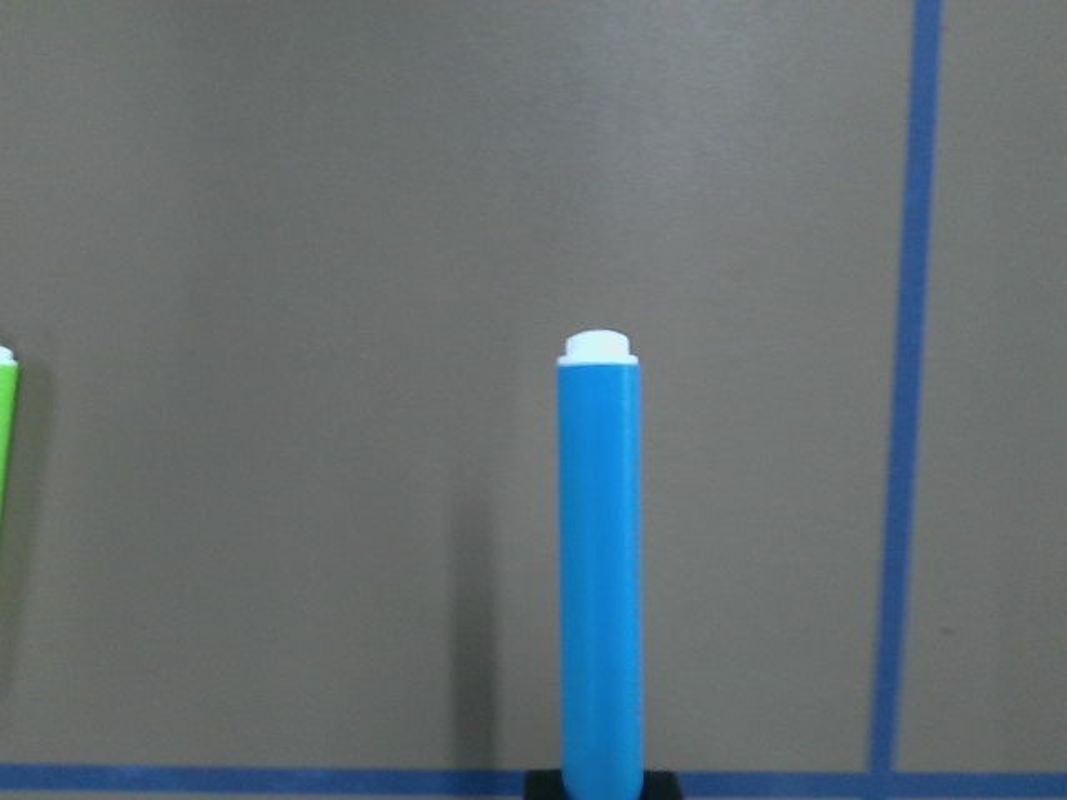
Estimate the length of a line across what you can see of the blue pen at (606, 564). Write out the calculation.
Actual span ≈ 1.6 cm
Edges: (560, 565), (638, 564)
Apparent span = √((638 - 560)² + (565 - 564)²) = 78 px
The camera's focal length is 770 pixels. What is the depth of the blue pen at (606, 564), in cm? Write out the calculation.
Depth = focal length · actual span / apparent span = 770 · 1.6 / 78 = 15.8 cm
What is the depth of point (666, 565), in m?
0.274
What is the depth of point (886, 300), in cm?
27.7
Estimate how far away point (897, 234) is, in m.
0.278
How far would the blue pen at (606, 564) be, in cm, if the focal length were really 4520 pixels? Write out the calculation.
Depth = focal length · actual span / apparent span = 4520 · 1.6 / 78 = 92.7 cm
